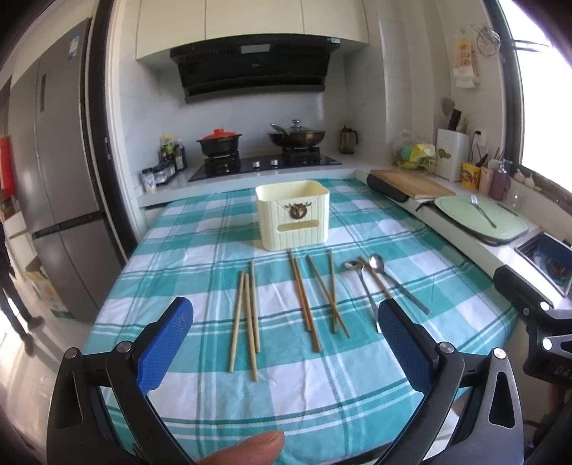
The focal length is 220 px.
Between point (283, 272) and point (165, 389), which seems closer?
point (165, 389)

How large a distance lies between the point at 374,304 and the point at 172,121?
4.896ft

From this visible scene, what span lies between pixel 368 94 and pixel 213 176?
984 mm

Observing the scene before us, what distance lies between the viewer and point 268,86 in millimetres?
1115

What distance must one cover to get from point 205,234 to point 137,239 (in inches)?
20.36

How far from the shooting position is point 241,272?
452 mm

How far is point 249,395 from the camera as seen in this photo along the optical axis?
22.2 centimetres

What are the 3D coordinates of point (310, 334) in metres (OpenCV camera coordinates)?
(0.040, 0.146, 0.307)

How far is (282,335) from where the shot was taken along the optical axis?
0.31 metres

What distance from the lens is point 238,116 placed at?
125.9 cm

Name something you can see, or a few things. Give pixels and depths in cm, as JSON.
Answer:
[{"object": "single chopstick", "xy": [375, 277], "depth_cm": 40.4}, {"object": "cream ribbed box", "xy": [293, 218], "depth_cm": 48.1}]

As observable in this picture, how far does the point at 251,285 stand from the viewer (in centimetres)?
41.3

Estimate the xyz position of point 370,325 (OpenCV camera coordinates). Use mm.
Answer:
(136, 140, 311)

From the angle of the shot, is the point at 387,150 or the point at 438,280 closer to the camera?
the point at 438,280

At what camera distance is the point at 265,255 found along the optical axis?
50.2cm

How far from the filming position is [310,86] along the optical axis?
1.15 meters

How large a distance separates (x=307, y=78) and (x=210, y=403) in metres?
1.51

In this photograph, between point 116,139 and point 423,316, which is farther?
point 116,139
